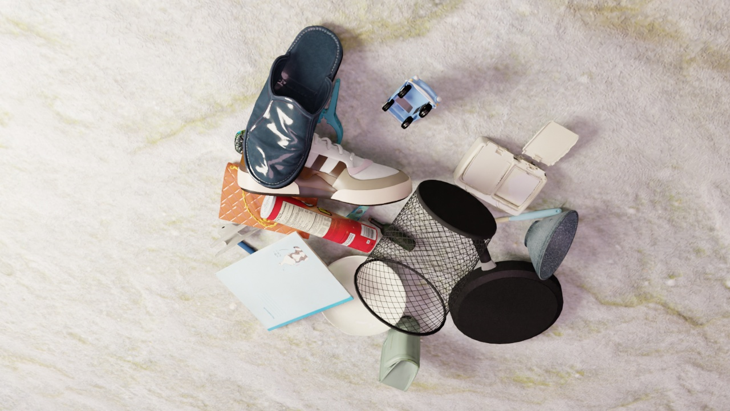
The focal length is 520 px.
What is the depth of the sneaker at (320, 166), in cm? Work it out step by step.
Edges: (241, 162), (412, 182)
Real size across the line of sight: about 28.8 cm
Size in the image = sqrt((412 - 241)^2 + (182 - 162)^2) = 172 px
Distance = focal length * real size / size in the image = 520 * 28.8 / 172 = 87.1 cm
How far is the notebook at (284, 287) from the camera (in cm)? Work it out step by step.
Edges: (216, 273), (352, 299)
Real size across the line of sight: about 27.8 cm
Size in the image = sqrt((352 - 216)^2 + (299 - 273)^2) = 138 px
Distance = focal length * real size / size in the image = 520 * 27.8 / 138 = 104.8 cm
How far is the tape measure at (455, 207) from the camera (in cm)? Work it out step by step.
Edges: (432, 207), (473, 207)
Real size across the line of sight: about 7.4 cm
Size in the image = 473 - 432 = 41 px
Distance = focal length * real size / size in the image = 520 * 7.4 / 41 = 93.9 cm
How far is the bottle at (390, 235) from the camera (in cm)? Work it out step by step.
Edges: (368, 219), (415, 247)
Real size across the line of sight: about 10.3 cm
Size in the image = sqrt((415 - 368)^2 + (247 - 219)^2) = 55 px
Distance = focal length * real size / size in the image = 520 * 10.3 / 55 = 97.4 cm
